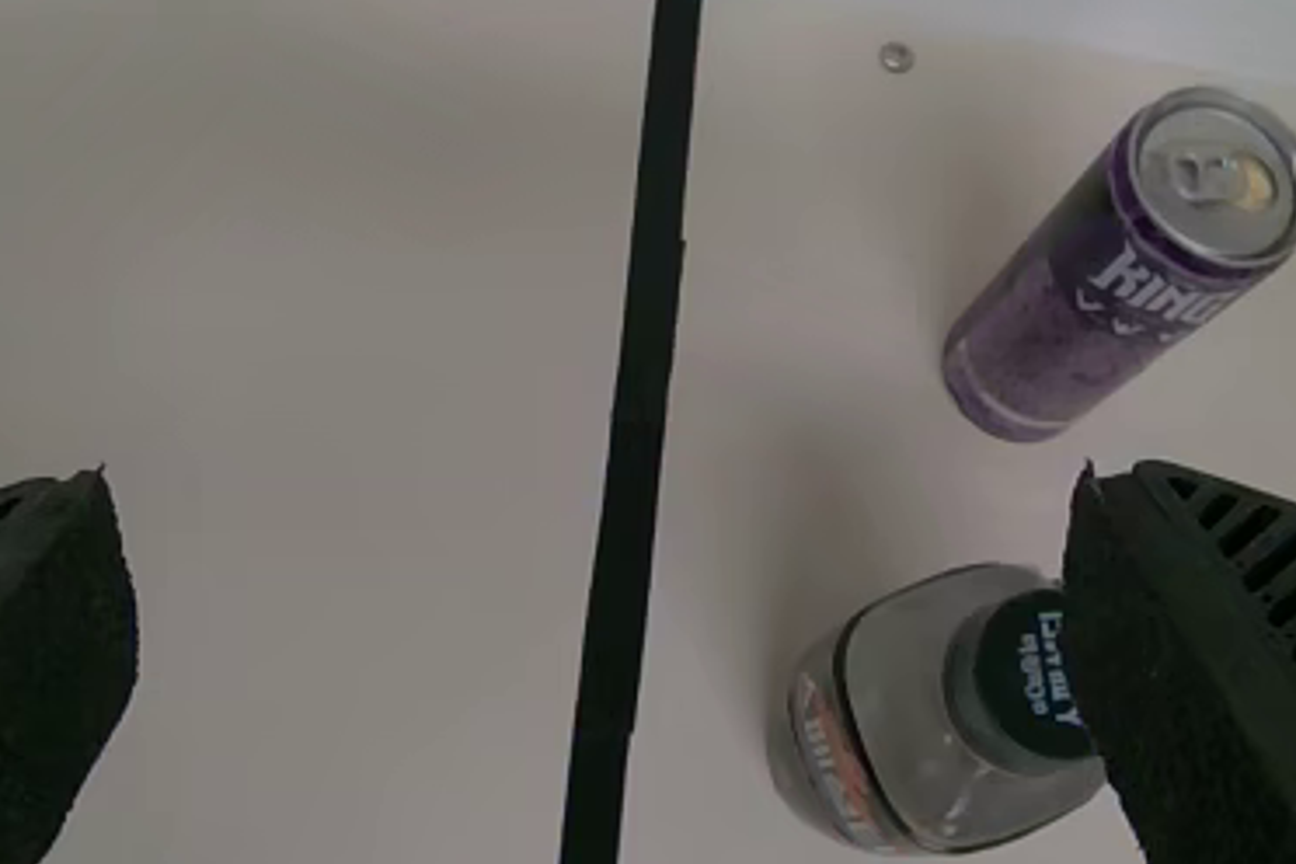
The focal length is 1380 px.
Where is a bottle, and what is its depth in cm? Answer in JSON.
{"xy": [942, 722], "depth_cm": 31.8}
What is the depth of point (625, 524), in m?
0.466
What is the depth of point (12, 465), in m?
0.442
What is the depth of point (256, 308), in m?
0.470
